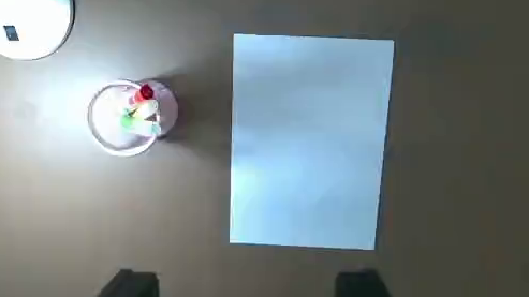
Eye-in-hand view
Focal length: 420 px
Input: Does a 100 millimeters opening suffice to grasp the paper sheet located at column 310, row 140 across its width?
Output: No.
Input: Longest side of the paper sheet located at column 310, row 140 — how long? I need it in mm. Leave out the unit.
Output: 299
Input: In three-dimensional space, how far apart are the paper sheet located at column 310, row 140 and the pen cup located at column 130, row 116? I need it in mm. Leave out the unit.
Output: 240
